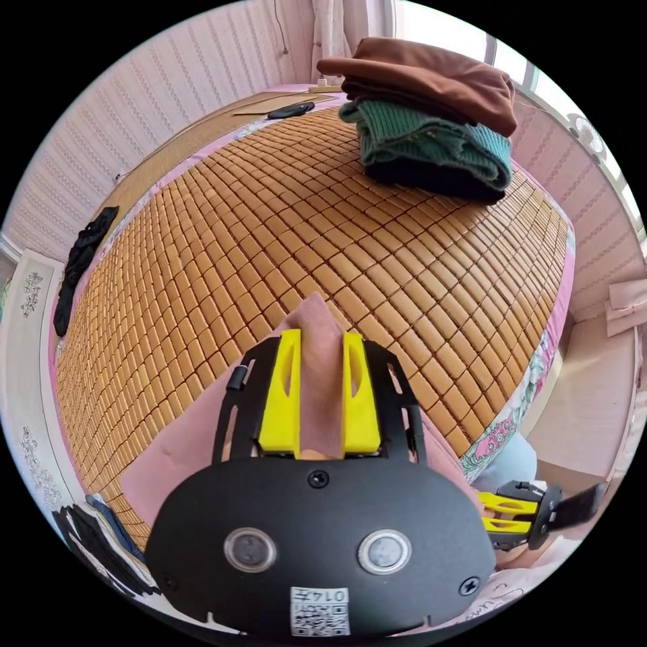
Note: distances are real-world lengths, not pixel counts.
Distance, the spot at (x=379, y=476) to the spot at (x=333, y=497)? 0.015 metres
Depth reading at the spot at (x=379, y=476)? 0.045 metres
Find the distance between the spot at (x=323, y=493) and the camera. 0.041 metres
